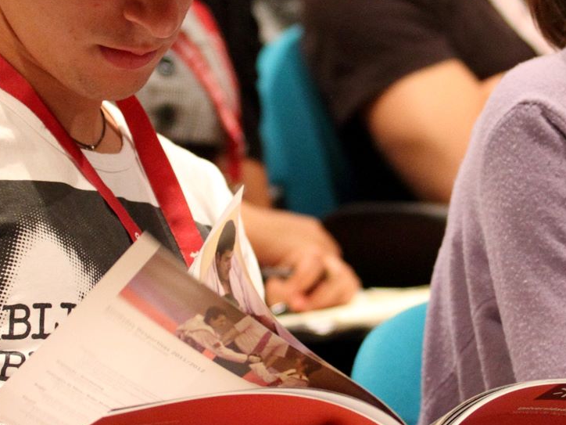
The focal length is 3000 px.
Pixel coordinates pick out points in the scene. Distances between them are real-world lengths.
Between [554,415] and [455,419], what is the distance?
0.48 feet

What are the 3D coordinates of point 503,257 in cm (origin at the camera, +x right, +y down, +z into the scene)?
(21, 4, 282)

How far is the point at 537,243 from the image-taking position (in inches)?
110

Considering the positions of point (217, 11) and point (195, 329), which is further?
point (217, 11)

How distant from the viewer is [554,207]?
2812 millimetres

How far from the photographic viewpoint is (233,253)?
7.78 ft

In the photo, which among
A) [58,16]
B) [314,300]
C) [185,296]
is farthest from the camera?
[314,300]

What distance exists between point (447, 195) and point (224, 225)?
9.53 ft

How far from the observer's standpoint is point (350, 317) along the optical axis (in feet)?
13.7

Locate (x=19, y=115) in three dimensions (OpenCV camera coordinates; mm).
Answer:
(-224, -83, 2566)

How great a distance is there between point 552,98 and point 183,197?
1.21ft

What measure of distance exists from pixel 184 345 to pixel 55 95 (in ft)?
2.11

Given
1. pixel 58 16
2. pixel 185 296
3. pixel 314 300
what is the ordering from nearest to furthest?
pixel 185 296
pixel 58 16
pixel 314 300

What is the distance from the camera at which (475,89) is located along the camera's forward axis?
517 centimetres

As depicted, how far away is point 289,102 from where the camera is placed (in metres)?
5.49

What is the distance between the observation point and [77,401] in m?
2.12

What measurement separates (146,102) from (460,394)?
1.73 m

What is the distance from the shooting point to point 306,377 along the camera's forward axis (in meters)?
2.19

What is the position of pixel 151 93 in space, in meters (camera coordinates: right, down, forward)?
(-0.21, -0.19, 4.75)

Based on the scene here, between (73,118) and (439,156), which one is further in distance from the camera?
(439,156)

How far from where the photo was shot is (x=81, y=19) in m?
2.52

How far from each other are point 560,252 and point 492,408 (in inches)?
21.0

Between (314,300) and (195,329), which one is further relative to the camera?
(314,300)
